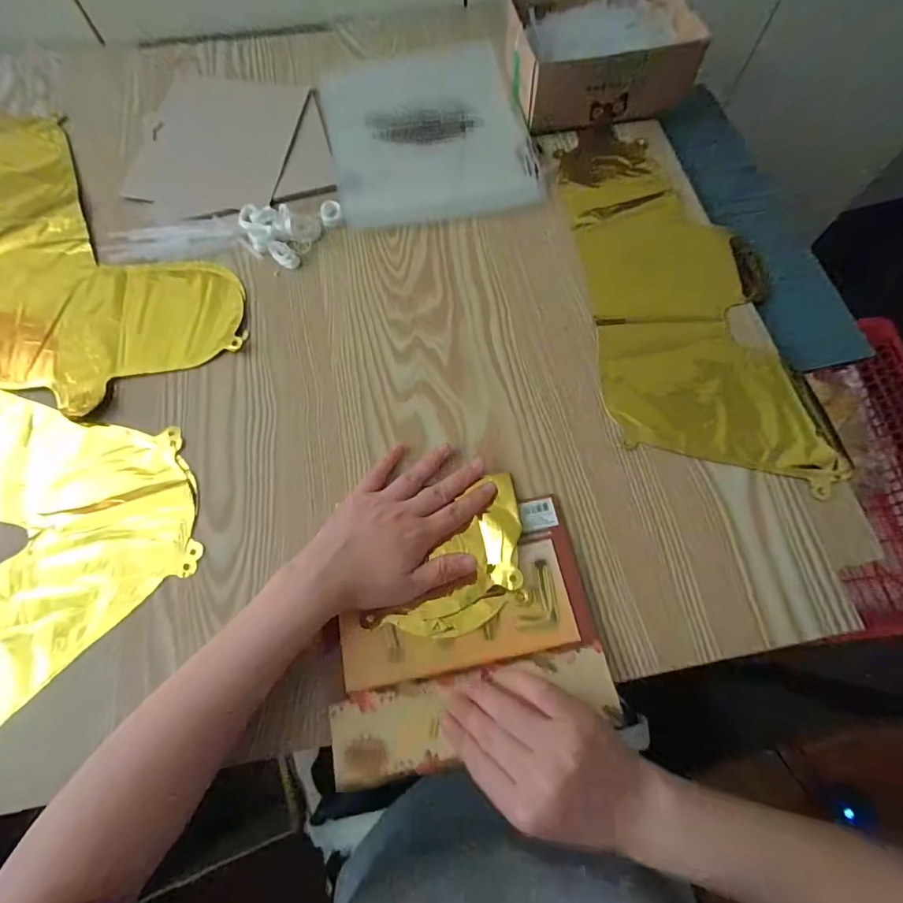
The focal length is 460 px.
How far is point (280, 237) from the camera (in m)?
0.451
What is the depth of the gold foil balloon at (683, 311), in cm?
44.4
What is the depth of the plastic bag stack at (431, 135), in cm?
50.6
